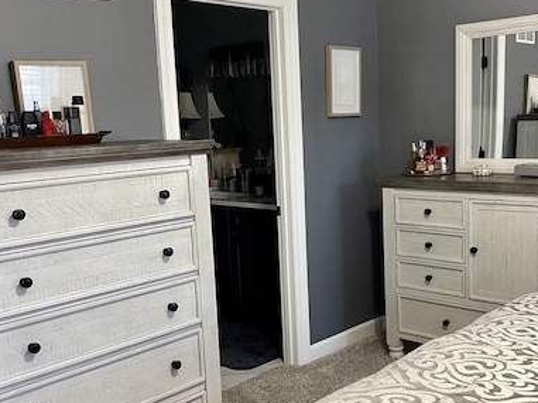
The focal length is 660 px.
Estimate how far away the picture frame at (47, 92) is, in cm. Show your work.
Edges: (14, 95), (91, 95)
Real span ≈ 30.0 cm
Apparent span = 91 − 14 = 77 px
Distance from the camera = focal length × real span / apparent span = 660 × 30.0 / 77 = 257.1 cm
